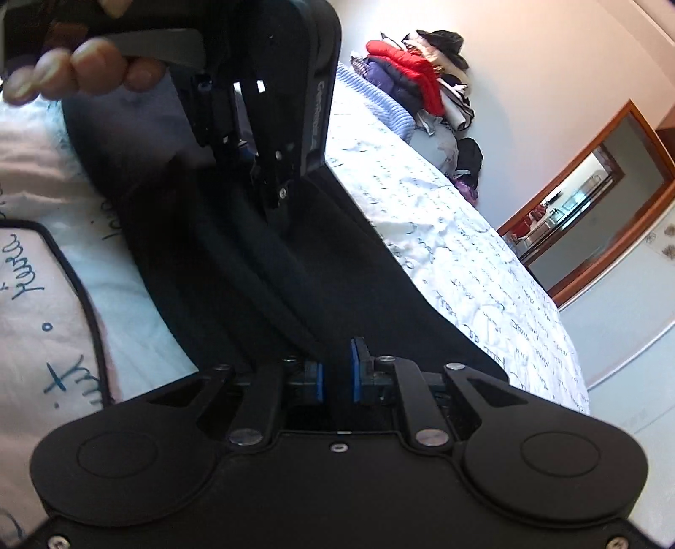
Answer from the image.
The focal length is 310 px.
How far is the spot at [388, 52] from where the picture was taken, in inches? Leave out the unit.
70.6

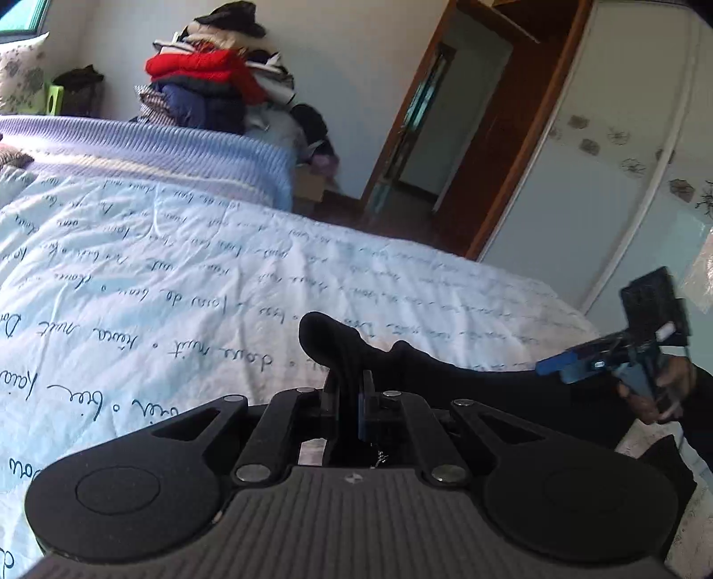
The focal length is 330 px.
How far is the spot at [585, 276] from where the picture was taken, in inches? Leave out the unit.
42.2

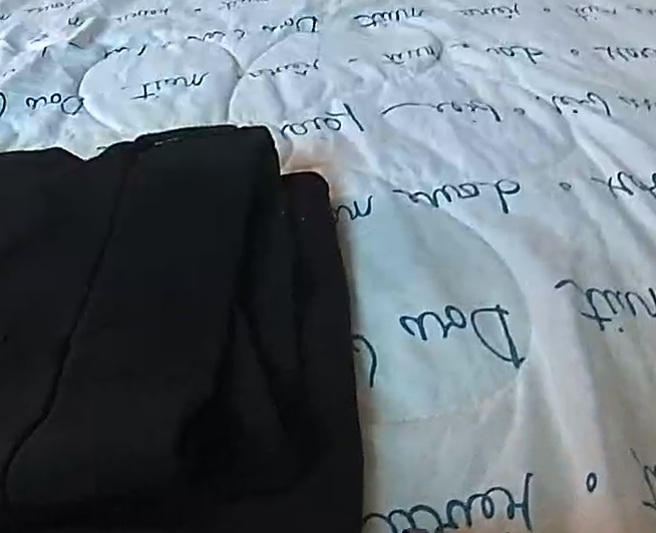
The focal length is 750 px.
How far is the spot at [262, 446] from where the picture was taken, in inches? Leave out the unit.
7.0

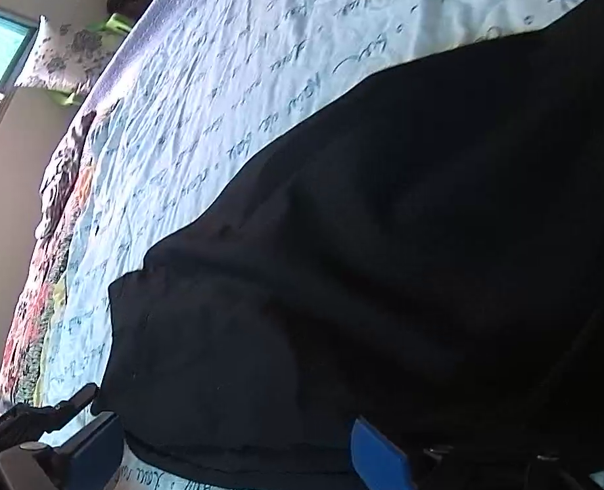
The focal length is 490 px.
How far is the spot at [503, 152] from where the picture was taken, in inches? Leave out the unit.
7.2

